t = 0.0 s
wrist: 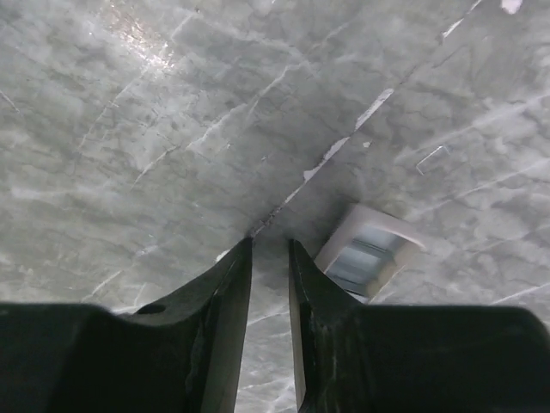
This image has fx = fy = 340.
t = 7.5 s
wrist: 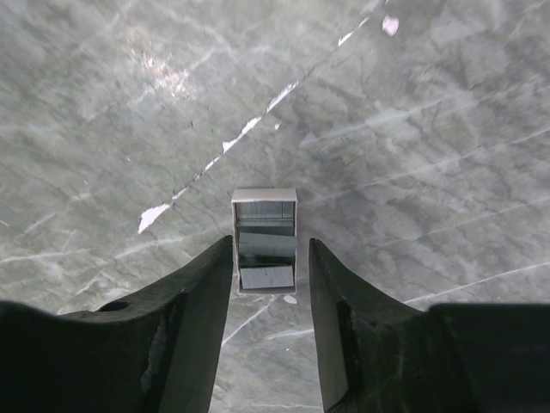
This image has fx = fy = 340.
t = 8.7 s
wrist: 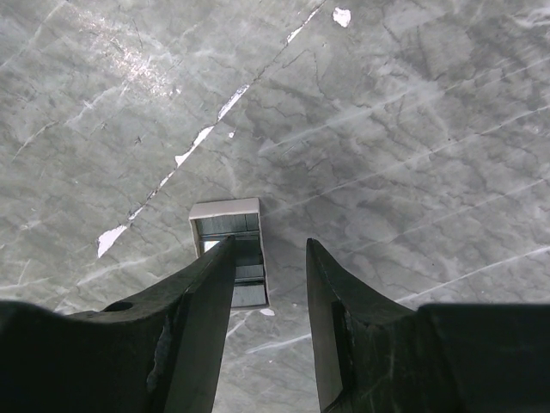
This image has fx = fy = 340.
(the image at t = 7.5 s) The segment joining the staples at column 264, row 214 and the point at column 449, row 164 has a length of 9 cm.
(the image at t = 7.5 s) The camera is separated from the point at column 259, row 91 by 15 cm.
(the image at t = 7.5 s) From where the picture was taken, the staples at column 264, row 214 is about 16 cm away.
